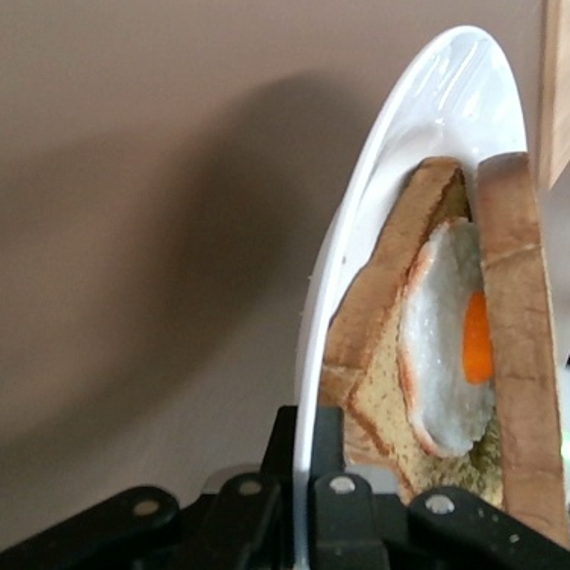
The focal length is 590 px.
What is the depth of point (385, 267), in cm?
19.5
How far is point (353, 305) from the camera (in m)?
0.186
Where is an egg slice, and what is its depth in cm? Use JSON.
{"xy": [450, 410], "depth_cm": 20.7}
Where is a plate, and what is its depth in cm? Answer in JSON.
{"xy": [454, 102], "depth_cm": 22.4}
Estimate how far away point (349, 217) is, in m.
0.142
